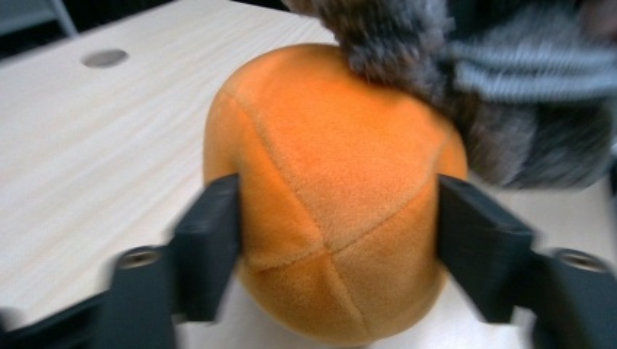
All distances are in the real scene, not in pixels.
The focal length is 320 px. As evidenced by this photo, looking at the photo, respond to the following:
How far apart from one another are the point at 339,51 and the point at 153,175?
0.628ft

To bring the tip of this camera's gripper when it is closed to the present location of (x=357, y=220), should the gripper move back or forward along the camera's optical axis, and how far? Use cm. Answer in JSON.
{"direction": "back", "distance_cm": 3.3}

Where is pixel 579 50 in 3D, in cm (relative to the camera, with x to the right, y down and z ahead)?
(9.3, -4.3, 10.7)

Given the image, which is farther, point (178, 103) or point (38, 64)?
point (38, 64)

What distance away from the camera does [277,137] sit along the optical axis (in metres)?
0.09

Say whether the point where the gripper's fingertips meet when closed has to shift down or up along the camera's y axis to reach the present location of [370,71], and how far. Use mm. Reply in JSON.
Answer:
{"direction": "up", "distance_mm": 39}

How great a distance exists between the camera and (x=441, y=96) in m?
0.12

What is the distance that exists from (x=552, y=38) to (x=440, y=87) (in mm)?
40

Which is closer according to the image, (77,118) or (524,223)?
(524,223)

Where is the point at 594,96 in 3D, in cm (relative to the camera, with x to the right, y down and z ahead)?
(9.7, -2.7, 10.7)

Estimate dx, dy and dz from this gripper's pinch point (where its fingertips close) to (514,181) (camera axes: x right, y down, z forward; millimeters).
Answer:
(74, -5, 14)

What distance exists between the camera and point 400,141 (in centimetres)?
9.8

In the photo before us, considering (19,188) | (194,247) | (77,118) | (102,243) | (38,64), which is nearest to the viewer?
(194,247)

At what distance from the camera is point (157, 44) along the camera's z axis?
40.9 centimetres

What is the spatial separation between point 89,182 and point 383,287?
241 mm

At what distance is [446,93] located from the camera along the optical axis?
114 millimetres

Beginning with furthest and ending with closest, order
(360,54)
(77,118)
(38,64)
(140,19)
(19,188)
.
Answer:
1. (140,19)
2. (38,64)
3. (77,118)
4. (19,188)
5. (360,54)

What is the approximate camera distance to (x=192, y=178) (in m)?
0.24

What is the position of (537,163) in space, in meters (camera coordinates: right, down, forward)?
(0.090, -0.004, 0.123)

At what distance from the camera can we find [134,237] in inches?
8.00

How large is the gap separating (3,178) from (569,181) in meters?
0.35

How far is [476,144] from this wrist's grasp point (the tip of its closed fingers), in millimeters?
61

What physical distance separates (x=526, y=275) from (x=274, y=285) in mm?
60

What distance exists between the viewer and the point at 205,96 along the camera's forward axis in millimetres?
322

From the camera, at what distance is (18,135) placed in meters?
0.28

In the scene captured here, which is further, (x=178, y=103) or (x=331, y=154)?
(x=178, y=103)
